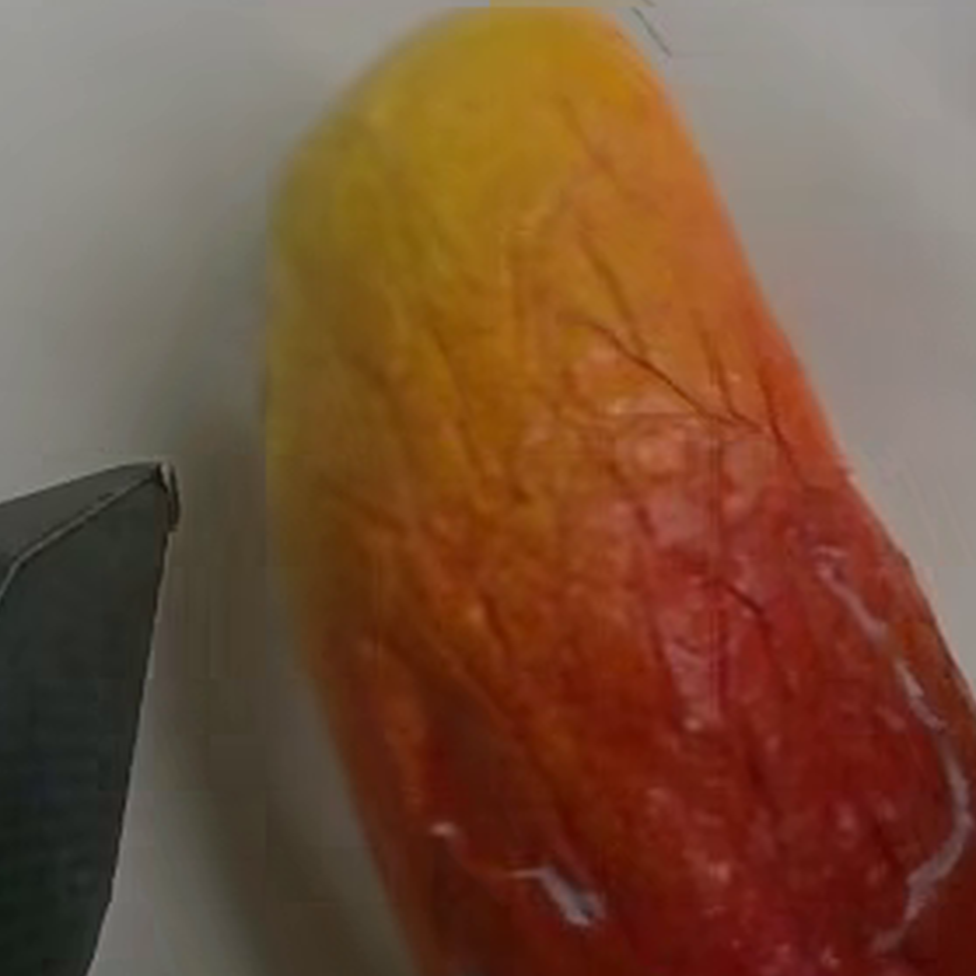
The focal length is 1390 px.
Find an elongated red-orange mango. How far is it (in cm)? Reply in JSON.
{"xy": [704, 844], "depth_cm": 7.8}
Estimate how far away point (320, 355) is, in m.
0.10
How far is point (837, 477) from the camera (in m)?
0.09
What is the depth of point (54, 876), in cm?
7.5
